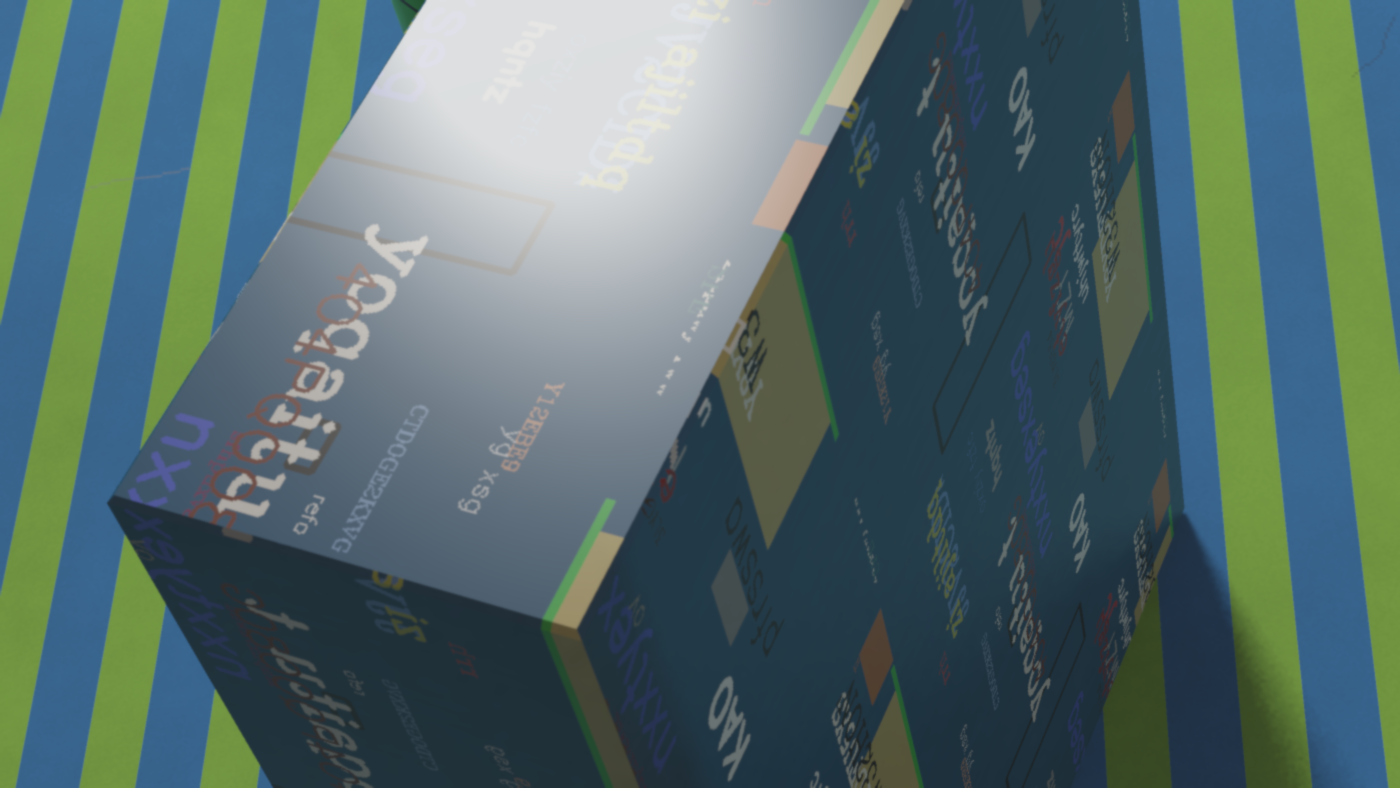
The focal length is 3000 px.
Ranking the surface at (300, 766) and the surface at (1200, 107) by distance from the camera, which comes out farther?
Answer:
The surface at (1200, 107)
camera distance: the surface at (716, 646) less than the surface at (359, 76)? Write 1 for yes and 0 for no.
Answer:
1
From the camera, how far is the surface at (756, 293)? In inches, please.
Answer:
About 13.1 inches
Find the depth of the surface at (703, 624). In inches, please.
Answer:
About 13.4 inches
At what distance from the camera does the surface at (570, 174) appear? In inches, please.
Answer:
About 13.7 inches
